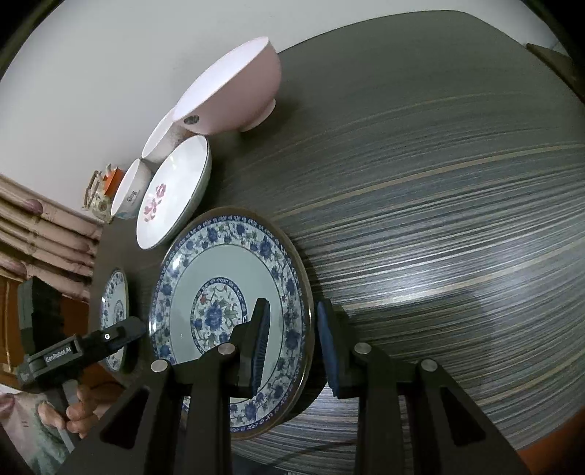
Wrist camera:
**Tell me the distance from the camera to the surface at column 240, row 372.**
3 inches

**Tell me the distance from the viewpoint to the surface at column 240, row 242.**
7 inches

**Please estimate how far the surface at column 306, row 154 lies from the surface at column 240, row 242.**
4 inches

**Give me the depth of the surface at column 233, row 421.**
5 inches

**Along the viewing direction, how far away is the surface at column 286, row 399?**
4 inches

